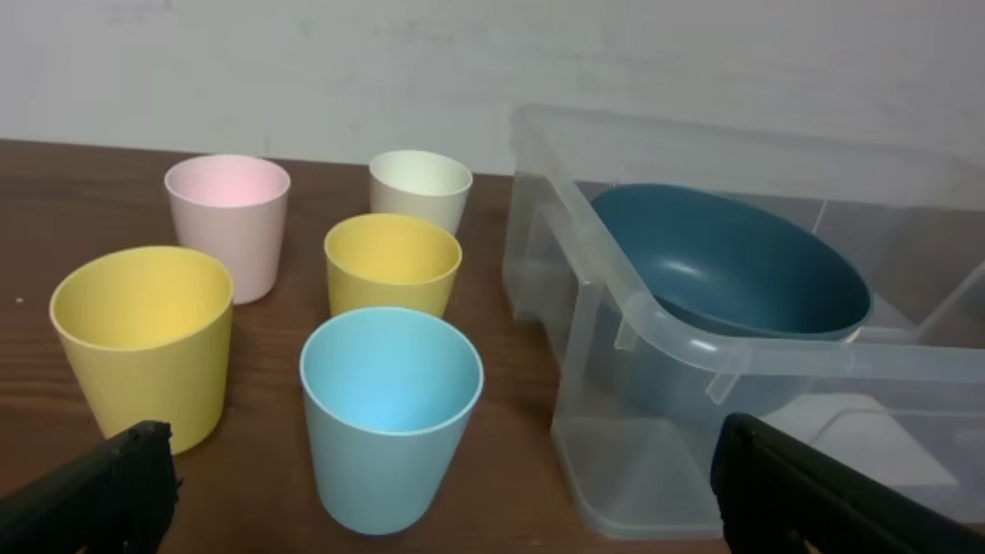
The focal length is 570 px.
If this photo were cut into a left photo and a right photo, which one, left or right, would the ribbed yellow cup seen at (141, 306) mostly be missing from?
Right
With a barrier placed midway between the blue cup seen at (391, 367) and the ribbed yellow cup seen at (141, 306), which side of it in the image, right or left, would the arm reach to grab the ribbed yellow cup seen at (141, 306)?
Left
